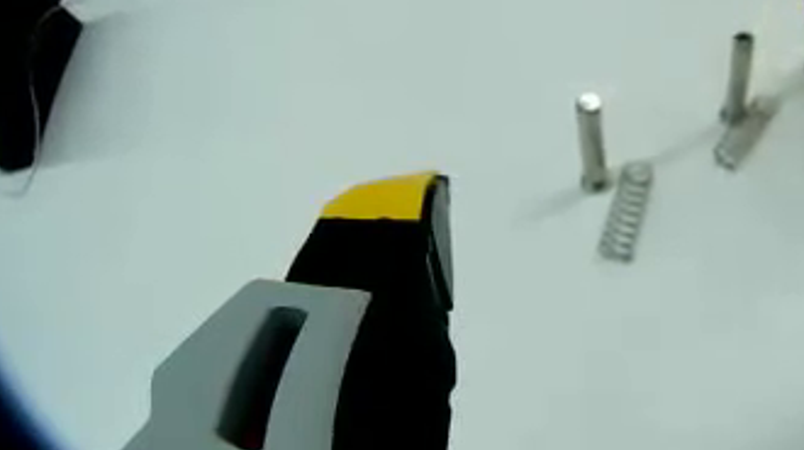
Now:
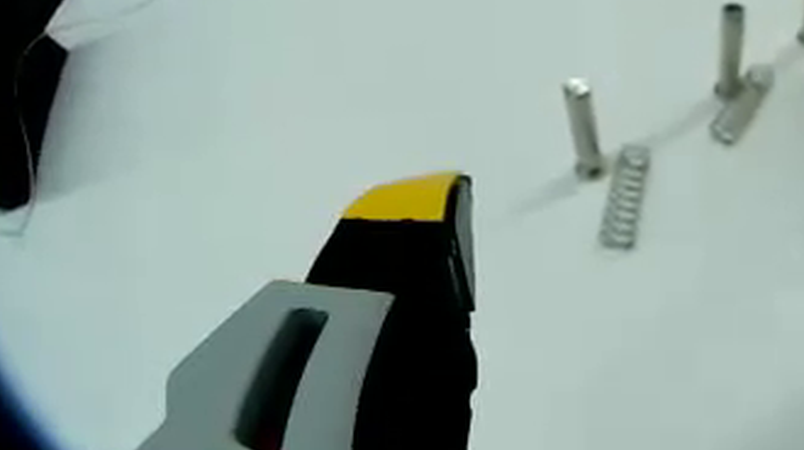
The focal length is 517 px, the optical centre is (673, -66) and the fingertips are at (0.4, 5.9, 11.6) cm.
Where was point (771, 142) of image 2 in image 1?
[772, 168]
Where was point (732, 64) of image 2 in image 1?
[739, 91]
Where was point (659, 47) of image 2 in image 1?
[668, 69]
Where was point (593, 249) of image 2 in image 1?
[593, 259]
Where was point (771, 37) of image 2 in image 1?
[778, 67]
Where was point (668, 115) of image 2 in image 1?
[673, 136]
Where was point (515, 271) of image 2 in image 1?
[515, 275]
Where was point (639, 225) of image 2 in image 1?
[639, 239]
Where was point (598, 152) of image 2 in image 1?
[603, 166]
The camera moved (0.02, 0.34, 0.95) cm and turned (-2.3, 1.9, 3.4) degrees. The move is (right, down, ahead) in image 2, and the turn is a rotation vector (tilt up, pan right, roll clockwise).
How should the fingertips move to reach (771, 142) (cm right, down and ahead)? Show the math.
Same point in image 1: (772, 168)
Lens distortion: too large to triangulate
Estimated depth ≈ 24.9 cm
Right of the camera ≈ 5.1 cm
Down from the camera ≈ 10.8 cm
From the fingertips = (right, down, depth) - fingertips = (5.1, 10.8, 24.9) - (0.4, 5.9, 11.6) = (4.7, 4.9, 13.3) cm
Is that point where the fingertips would close? no
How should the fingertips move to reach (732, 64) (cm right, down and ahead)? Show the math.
Same point in image 1: (739, 91)
Lens distortion: small
With the camera's turn undone = (739, 91) rotated by (2.3, -1.9, -3.4) degrees = (729, 64)
Shift in x = 729 - 732 = -3 px, too small to triangulate
Estimated depth ≈ 27.0 cm
Right of the camera ≈ 3.1 cm
Down from the camera ≈ 7.0 cm
From the fingertips = (right, down, depth) - fingertips = (3.1, 7.0, 27.0) - (0.4, 5.9, 11.6) = (2.7, 1.1, 15.4) cm
Is that point where the fingertips would close? no
